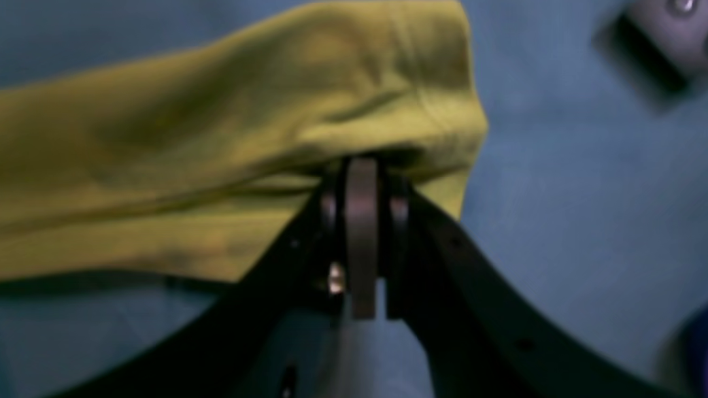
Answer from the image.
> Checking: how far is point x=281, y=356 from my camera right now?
6.5 cm from the camera.
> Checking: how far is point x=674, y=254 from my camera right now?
13.2 cm from the camera.
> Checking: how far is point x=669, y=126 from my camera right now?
13.4 cm from the camera.
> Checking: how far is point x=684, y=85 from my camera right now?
13.3 cm from the camera.
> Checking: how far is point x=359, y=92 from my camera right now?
11.6 cm from the camera.
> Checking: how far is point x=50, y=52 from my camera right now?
18.8 cm from the camera.
